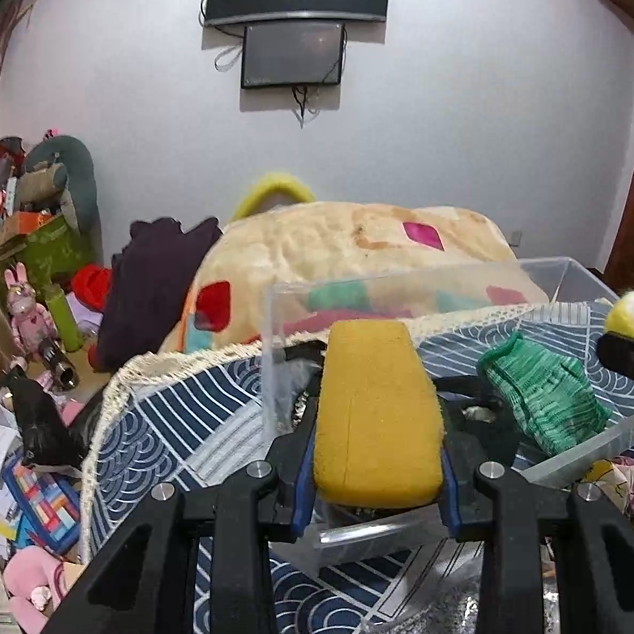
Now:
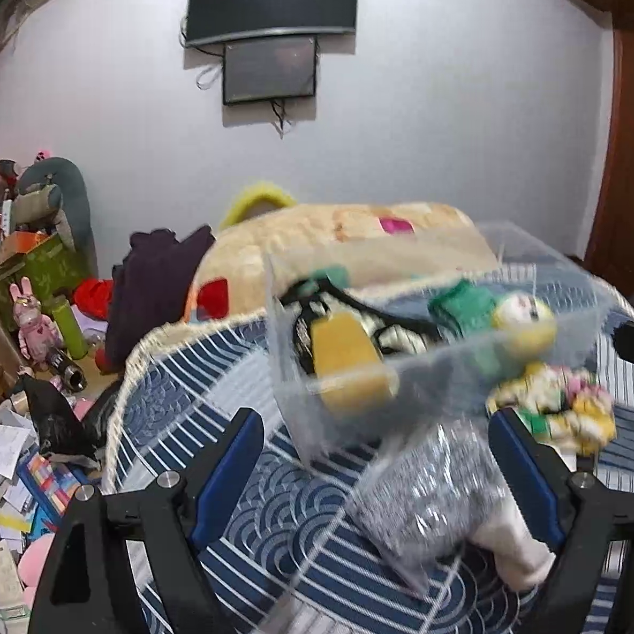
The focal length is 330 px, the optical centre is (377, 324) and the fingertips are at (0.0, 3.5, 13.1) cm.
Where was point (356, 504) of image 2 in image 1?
out of view
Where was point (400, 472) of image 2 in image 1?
[435, 614]
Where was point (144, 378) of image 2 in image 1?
[119, 422]
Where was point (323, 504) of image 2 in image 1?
[332, 621]
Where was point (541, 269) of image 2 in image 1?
[594, 312]
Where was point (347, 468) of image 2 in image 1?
[365, 583]
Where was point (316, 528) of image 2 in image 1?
out of view
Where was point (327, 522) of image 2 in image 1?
out of view
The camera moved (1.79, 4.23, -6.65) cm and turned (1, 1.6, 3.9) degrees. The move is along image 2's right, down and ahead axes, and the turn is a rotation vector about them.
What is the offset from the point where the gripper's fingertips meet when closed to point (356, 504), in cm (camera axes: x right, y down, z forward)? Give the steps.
In image 1: out of view, so can't triangulate
Estimated depth ≈ 17.5 cm
Right of the camera ≈ -1.3 cm
Down from the camera ≈ 10.7 cm
From the fingertips = (right, down, depth) − fingertips = (-1.3, 10.7, 17.5) − (0.0, 3.5, 13.1) = (-1.3, 7.2, 4.4) cm
If I closed now, would that point be between the fingertips? no
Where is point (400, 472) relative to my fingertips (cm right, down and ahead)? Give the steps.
In image 1: (435, 614)
Lens distortion: too large to triangulate
Estimated depth ≈ 16.2 cm
Right of the camera ≈ 1.3 cm
Down from the camera ≈ 7.8 cm
From the fingertips = (right, down, depth) − fingertips = (1.3, 7.8, 16.2) − (0.0, 3.5, 13.1) = (1.3, 4.3, 3.1) cm
If I closed now, would that point be between the fingertips? no
